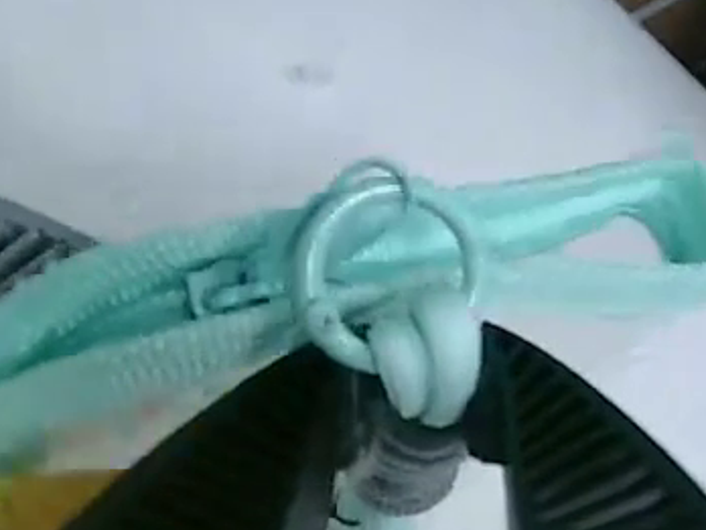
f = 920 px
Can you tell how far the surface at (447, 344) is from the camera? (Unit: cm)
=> 12.0
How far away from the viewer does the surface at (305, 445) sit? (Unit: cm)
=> 10.7
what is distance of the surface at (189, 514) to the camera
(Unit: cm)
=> 9.6
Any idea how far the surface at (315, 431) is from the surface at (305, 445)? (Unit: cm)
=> 0.4
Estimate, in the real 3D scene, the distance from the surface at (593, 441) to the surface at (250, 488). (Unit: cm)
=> 3.8
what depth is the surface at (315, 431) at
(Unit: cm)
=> 11.0
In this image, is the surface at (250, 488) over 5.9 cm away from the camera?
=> Yes
